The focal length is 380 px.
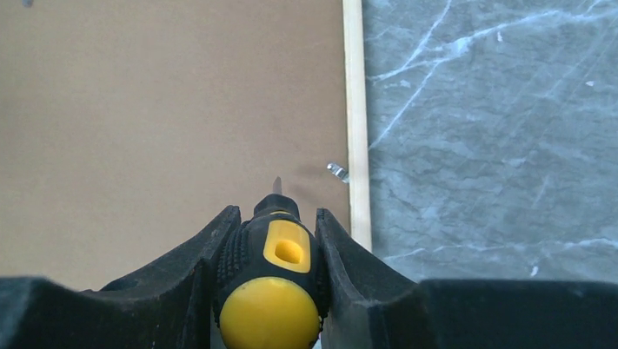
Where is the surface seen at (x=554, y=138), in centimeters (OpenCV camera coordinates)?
(19.2, -2.8, 30.0)

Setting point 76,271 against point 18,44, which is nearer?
point 76,271

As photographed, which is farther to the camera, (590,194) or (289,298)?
(590,194)

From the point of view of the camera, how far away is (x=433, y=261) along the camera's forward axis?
29.9cm

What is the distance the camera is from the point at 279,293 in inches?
3.49

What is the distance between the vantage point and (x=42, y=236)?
1.031 ft

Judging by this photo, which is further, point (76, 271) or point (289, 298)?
point (76, 271)

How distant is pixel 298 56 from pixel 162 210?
170 millimetres

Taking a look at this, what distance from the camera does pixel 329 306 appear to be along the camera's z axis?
0.075 m

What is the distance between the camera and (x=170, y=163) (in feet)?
1.018

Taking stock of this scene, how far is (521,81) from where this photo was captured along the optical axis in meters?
0.306

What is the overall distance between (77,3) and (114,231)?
21.1 centimetres

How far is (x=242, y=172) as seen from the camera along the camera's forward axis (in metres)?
0.305

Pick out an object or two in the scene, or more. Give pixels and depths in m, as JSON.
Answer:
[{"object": "yellow-and-black screwdriver", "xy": [274, 296], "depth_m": 0.088}, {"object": "clip", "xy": [336, 171], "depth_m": 0.300}]

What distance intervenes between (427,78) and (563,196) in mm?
138

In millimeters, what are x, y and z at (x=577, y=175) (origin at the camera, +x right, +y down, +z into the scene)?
(206, 1, 296)

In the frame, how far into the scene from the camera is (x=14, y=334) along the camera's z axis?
0.100 ft

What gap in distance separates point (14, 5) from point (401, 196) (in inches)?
15.49
